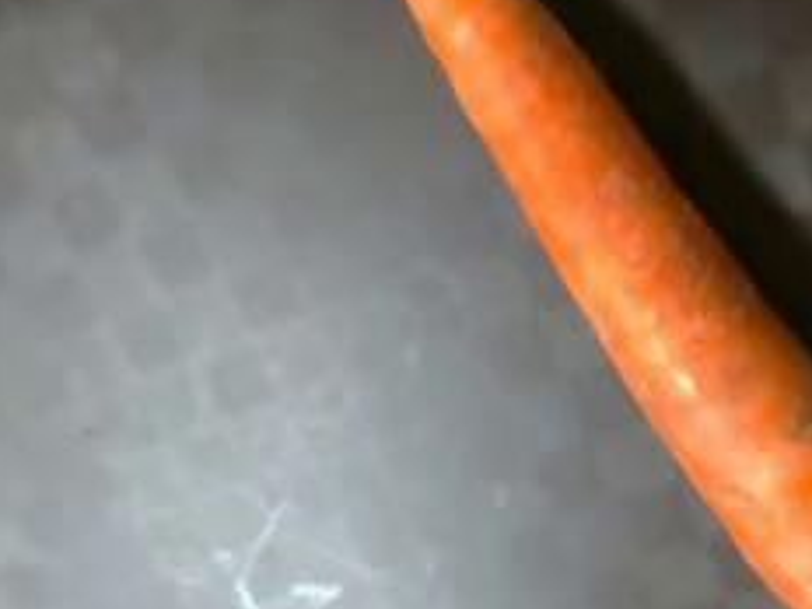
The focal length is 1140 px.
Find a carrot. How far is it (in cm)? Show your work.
Pixel: (799, 477)
Edge pixels: (593, 326), (712, 234)
Size in pixels = sqrt((712 - 593)^2 + (326 - 234)^2) = 150 px
True size: about 2.3 cm
Distance = focal length * true size / size in pixels = 1140 * 2.3 / 150 = 17.5 cm
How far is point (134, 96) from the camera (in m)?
0.20
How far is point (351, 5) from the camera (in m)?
0.18
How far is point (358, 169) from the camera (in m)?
0.19
